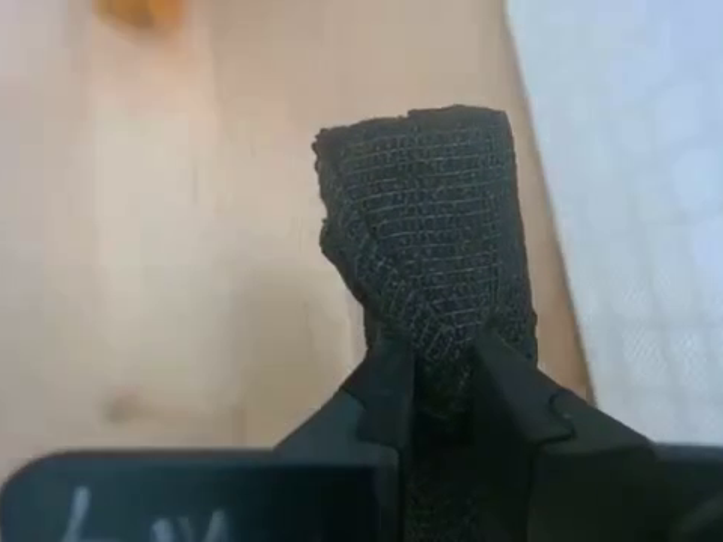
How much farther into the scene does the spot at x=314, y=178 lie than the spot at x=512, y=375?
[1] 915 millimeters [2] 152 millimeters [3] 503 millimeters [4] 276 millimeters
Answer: 2
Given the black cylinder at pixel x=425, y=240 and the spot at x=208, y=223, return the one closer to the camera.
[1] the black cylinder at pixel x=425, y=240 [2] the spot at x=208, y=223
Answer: 1
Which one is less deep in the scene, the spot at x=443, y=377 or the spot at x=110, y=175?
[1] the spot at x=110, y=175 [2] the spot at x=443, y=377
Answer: 2
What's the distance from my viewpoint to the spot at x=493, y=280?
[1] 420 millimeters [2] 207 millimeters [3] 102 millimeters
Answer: 3
